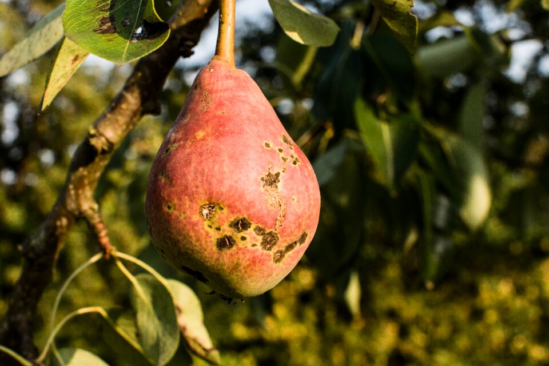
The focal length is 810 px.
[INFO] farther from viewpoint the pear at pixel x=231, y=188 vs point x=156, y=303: Point x=156, y=303.
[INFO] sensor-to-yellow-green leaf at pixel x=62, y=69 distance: 11.0 inches.
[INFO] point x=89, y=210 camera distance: 13.2 inches.
